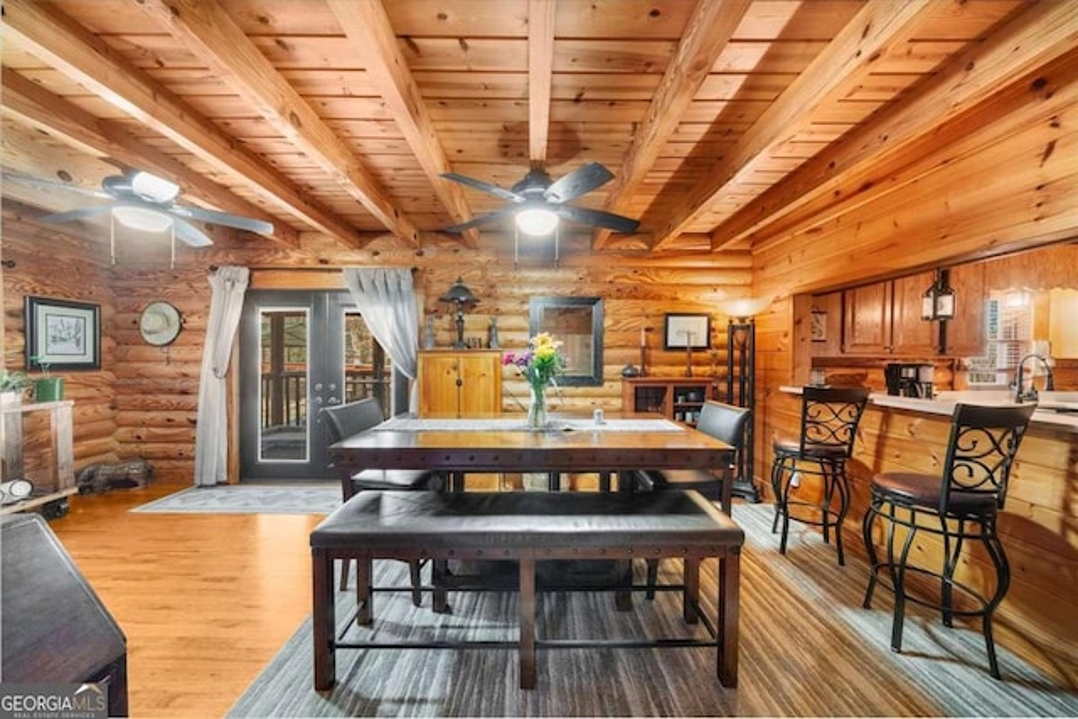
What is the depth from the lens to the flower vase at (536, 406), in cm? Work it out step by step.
Edge pixels: (537, 387), (537, 428)
Actual span across the line of sight ≈ 24.7 cm
Span in the image = 428 − 387 = 41 px
Focal length ≈ 430 px
Distance from the camera = focal length × actual span ÷ span in the image = 430 × 24.7 ÷ 41 = 259.0 cm
